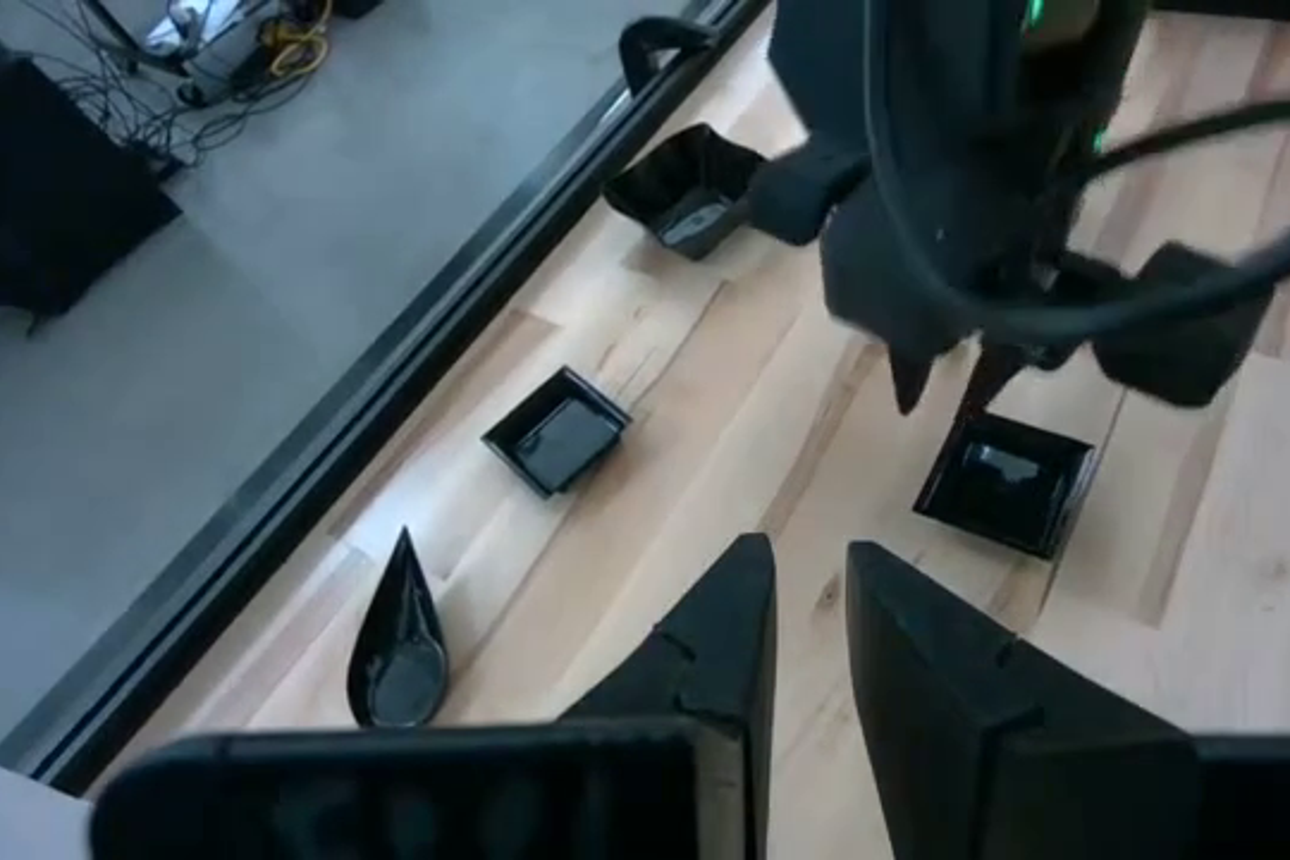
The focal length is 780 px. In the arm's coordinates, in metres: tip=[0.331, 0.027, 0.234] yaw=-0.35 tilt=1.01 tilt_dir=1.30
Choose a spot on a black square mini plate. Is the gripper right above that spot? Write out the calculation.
Black square mini plate: pixel (555, 433)
Spot straight below the gripper: (856, 856)
Error right in the picture ~ -0.146 m
Error up in the picture ~ 0.210 m
Picture right, in the arm's axes = (cos(yaw), sin(yaw)) = (cos(-0.35), sin(-0.35)) = (0.939, -0.343)
Picture up, in the arm's axes = (-sin(yaw), cos(yaw)) = (0.343, 0.939)
Move = error right * picture right + error up * picture up = -0.146 * (0.939, -0.343) + 0.210 * (0.343, 0.939) = (-0.065, 0.247) m
Target = tip + move = (0.331, 0.027) + (-0.065, 0.247) = (0.266, 0.274) m
Length of the move = sqrt((-0.065)**2 + 0.247**2) = 0.255 m
Lined up (within 0.02 m)? 0.255 >= 0.02, so no
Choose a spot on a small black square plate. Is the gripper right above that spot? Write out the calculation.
Small black square plate: pixel (1011, 474)
Spot straight below the gripper: (856, 856)
Error right in the picture ~ 0.084 m
Error up in the picture ~ 0.149 m
Picture right, in the arm's axes = (cos(yaw), sin(yaw)) = (cos(-0.35), sin(-0.35)) = (0.939, -0.343)
Picture up, in the arm's axes = (-sin(yaw), cos(yaw)) = (0.343, 0.939)
Move = error right * picture right + error up * picture up = 0.084 * (0.939, -0.343) + 0.149 * (0.343, 0.939) = (0.130, 0.111) m
Target = tip + move = (0.331, 0.027) + (0.130, 0.111) = (0.461, 0.138) m
Length of the move = sqrt(0.130**2 + 0.111**2) = 0.171 m
Lined up (within 0.02 m)? 0.171 >= 0.02, so no
